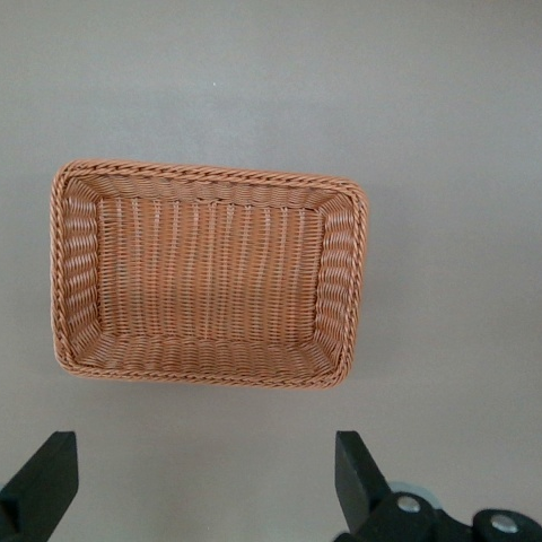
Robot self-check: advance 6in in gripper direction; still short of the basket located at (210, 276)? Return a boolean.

true

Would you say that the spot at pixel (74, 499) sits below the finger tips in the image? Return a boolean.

true

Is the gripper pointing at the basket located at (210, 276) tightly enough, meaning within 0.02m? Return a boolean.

false

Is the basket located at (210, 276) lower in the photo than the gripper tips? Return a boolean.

false

